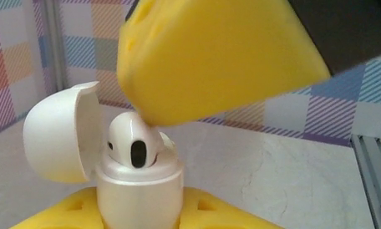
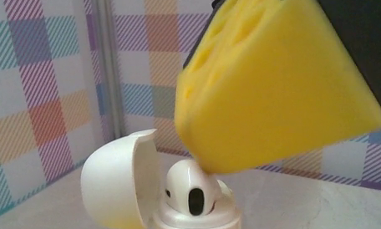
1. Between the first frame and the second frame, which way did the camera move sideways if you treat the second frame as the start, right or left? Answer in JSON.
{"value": "right"}
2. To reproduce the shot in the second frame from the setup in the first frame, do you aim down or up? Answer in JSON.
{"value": "up"}
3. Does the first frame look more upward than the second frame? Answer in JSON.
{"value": "no"}
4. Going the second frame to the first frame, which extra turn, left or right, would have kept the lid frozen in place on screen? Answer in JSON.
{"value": "left"}
